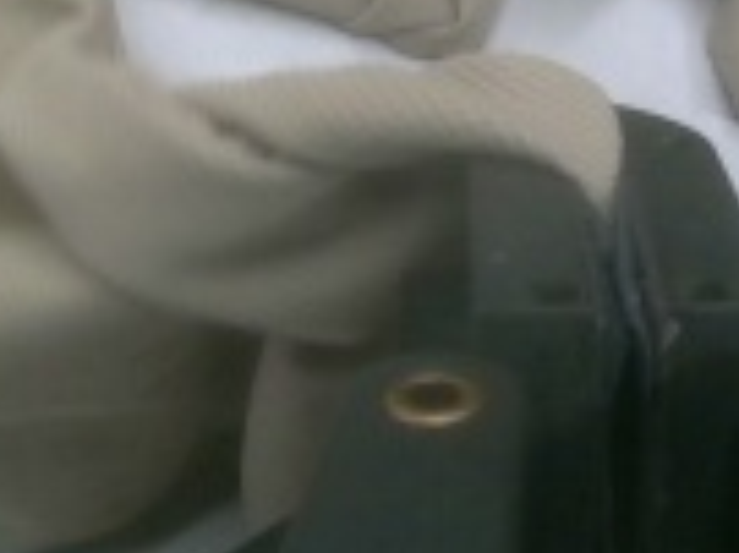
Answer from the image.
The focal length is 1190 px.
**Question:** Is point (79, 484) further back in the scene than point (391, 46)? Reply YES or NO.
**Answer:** NO

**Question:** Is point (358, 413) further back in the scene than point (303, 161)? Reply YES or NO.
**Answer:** NO

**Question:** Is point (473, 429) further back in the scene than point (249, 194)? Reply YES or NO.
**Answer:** NO

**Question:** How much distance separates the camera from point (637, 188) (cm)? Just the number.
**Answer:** 9.6

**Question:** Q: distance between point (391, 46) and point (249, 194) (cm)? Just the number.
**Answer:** 16.7

